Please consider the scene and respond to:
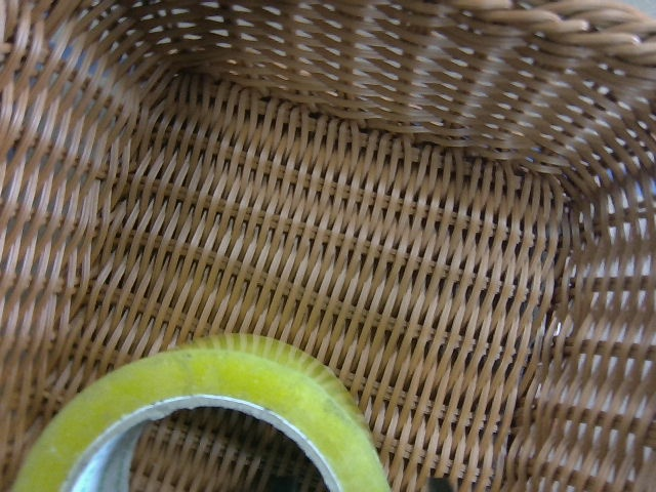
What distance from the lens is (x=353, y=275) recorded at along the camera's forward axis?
192 mm

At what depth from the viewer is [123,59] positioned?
0.18 metres

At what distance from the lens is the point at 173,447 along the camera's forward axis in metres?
0.18

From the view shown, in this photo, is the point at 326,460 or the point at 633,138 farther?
the point at 633,138

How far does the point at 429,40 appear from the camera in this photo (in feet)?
0.50

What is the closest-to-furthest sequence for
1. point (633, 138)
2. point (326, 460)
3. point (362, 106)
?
1. point (326, 460)
2. point (633, 138)
3. point (362, 106)

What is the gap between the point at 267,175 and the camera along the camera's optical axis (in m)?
0.20

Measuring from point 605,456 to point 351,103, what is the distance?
153mm

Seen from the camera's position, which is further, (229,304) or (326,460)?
(229,304)

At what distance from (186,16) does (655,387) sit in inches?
7.80

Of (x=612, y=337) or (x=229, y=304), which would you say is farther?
(x=229, y=304)

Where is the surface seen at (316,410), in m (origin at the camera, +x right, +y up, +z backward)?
(-0.003, -0.045, -0.131)

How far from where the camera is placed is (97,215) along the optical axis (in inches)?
7.53

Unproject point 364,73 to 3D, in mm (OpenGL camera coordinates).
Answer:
(13, 64, -175)

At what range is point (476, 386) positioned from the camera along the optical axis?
18.8 centimetres

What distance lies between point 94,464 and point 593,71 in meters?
0.19

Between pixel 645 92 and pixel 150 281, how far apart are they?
0.606 feet

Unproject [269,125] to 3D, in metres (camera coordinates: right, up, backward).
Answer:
(-0.025, 0.051, -0.198)

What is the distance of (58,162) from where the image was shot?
17.2cm

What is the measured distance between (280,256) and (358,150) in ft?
0.18

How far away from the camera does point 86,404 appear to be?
131mm

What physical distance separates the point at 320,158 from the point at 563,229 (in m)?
0.10

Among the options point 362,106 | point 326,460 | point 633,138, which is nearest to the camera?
point 326,460
